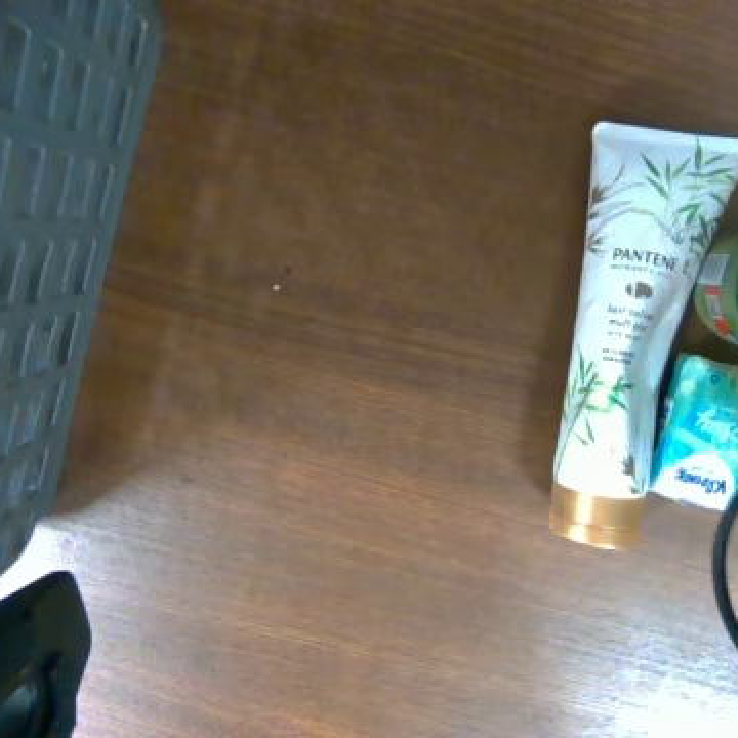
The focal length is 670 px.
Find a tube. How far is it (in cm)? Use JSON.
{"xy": [667, 173], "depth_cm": 32.6}
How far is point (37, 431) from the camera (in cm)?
33.5
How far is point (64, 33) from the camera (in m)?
0.240
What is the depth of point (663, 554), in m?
0.382
